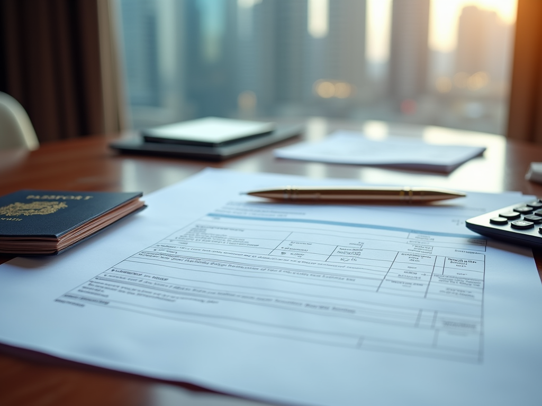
Along the camera's viewing axis, the black tablet device at (204, 149) is 31.2 inches out.
The white paper form at (380, 153) appears at a camera distance of 31.6 inches.
